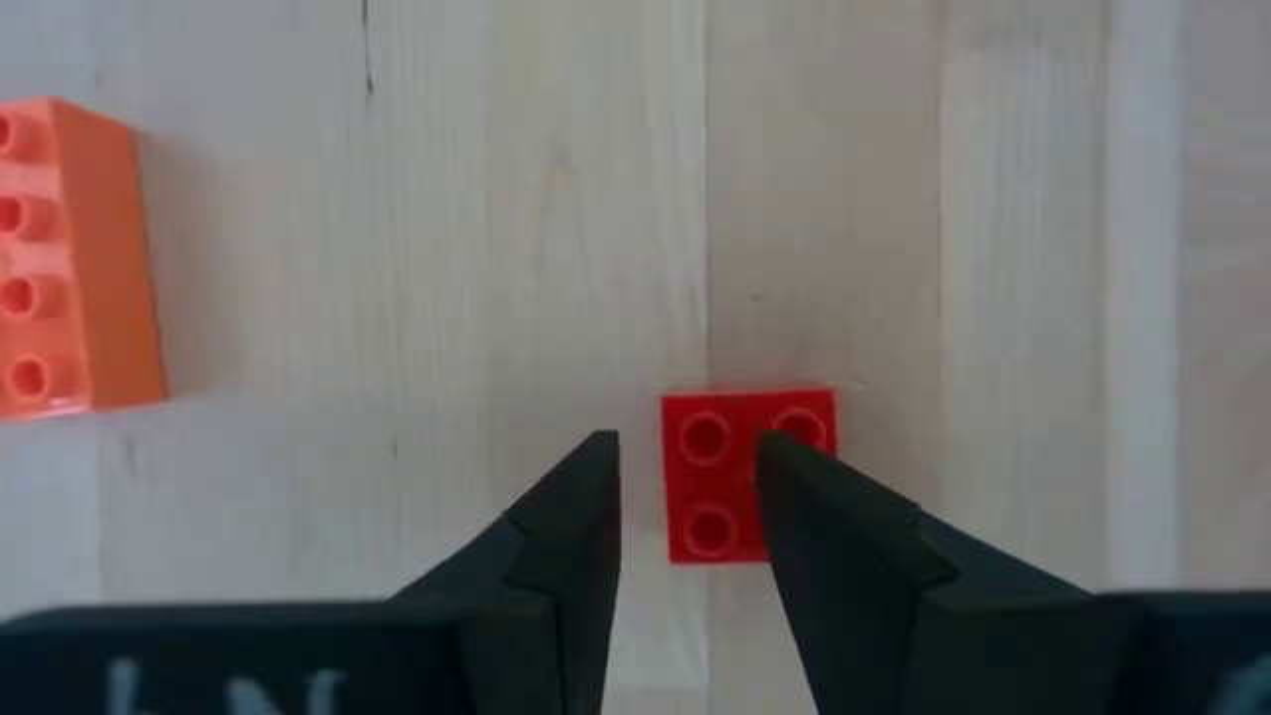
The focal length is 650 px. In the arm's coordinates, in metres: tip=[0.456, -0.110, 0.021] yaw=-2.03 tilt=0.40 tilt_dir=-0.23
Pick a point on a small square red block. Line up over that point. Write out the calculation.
Small square red block: pixel (749, 473)
Where the gripper would land: (693, 461)
Offset right in the image: about 0.010 m
Offset up in the image: about -0.003 m
Image right, in the arm's axes = (cos(yaw), sin(yaw)) = (cos(-2.03), sin(-2.03)) = (-0.443, -0.896)
Image up, in the arm's axes = (-sin(yaw), cos(yaw)) = (0.896, -0.443)
Move = offset right * image right + offset up * image up = 0.010 * (-0.443, -0.896) + (-0.003) * (0.896, -0.443) = (-0.007, -0.008) m
Target = tip + move = (0.456, -0.110) + (-0.007, -0.008) = (0.449, -0.118) m
Length of the move = sqrt((-0.007)^2 + (-0.008)^2) = 0.011 m
Already lined up (within 0.02 m)? 0.011 < 0.02, so yes
